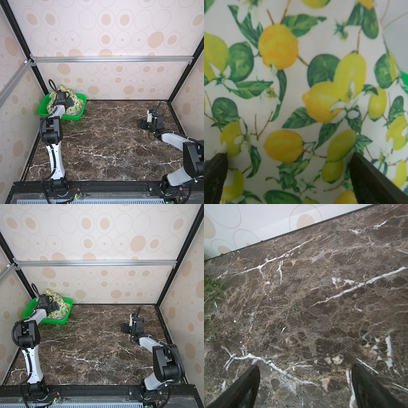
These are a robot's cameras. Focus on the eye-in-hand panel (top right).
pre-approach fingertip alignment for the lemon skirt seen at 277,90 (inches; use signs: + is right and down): -0.2, -2.0
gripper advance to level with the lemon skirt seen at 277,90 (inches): 0.3
